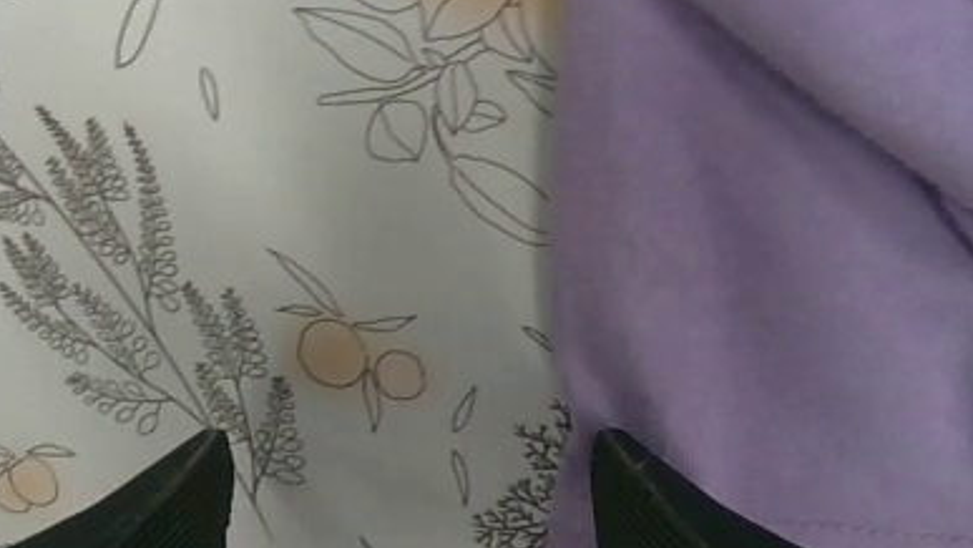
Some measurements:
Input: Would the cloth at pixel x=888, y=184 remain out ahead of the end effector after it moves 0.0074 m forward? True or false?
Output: True
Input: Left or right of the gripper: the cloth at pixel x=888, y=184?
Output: From what I can see, right.
